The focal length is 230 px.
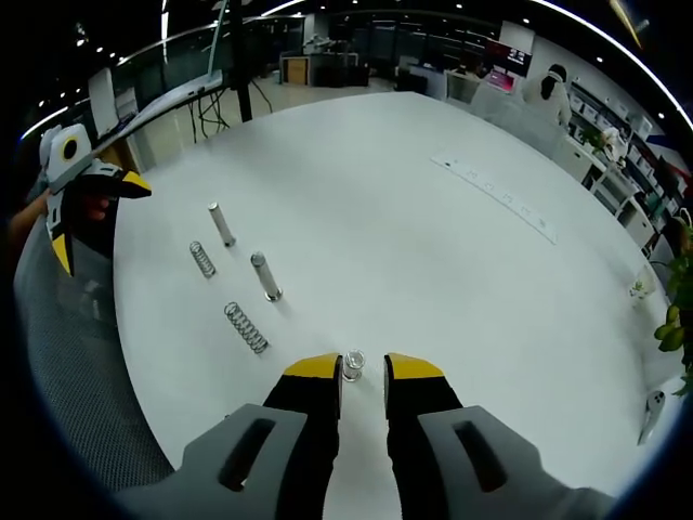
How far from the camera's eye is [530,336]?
0.190 m

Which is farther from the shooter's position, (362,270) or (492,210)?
(492,210)

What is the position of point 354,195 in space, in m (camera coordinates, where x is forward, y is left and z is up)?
(0.309, 0.000, 0.087)

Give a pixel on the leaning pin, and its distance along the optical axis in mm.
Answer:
[354, 365], 124 mm

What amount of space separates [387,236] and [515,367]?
207 mm

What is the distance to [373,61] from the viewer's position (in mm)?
3676

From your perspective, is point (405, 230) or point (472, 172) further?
point (472, 172)

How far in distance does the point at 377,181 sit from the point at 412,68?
4.967 m

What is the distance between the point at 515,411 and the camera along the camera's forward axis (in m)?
0.141

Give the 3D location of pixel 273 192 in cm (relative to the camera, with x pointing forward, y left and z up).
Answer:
(30.6, 11.7, 9.5)

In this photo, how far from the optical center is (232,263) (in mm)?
227

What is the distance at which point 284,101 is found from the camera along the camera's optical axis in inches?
124.39

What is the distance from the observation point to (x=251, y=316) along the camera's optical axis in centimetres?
19.3

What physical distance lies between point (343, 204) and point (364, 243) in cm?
7.2

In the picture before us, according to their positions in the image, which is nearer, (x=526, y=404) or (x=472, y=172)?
(x=526, y=404)

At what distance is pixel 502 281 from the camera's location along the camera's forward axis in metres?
0.235

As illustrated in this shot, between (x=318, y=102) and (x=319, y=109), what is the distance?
10.0 centimetres

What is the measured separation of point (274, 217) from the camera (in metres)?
0.274
